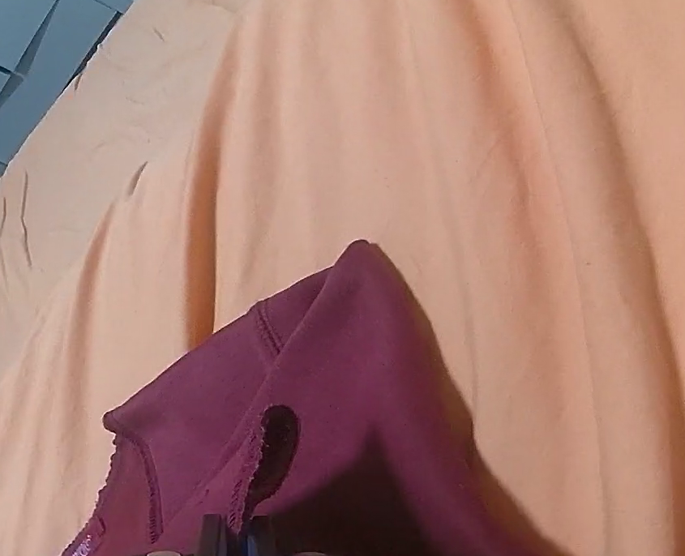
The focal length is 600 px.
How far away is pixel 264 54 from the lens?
32.5 cm

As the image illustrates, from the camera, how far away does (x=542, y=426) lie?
0.170m

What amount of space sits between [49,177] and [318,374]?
0.993 meters

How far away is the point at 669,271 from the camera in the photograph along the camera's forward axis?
0.519ft

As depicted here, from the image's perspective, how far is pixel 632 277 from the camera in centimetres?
16.4

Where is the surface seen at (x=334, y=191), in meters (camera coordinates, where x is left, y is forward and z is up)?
(0.003, 0.264, 0.038)

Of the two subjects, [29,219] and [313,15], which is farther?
[29,219]

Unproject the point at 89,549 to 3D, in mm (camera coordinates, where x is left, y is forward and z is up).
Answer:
(140, 295, -150)

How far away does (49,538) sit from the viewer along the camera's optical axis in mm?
337

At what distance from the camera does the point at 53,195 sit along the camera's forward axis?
0.971 m

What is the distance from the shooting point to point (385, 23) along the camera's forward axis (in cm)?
27.2

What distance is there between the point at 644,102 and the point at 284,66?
0.629 feet

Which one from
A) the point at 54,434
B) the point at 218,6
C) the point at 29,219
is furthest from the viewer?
the point at 29,219

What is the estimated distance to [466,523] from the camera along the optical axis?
15.6cm

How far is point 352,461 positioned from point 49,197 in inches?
38.22

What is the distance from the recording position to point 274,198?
289 mm

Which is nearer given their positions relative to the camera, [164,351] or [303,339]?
[303,339]

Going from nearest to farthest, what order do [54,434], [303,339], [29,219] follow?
[303,339] < [54,434] < [29,219]

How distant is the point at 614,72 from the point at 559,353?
9.9cm

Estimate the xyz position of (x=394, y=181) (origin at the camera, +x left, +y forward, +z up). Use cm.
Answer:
(-2.1, 24.3, 3.9)

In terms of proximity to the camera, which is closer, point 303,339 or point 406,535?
point 406,535

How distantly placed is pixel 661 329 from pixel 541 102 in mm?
90

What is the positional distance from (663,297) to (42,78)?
2473 mm
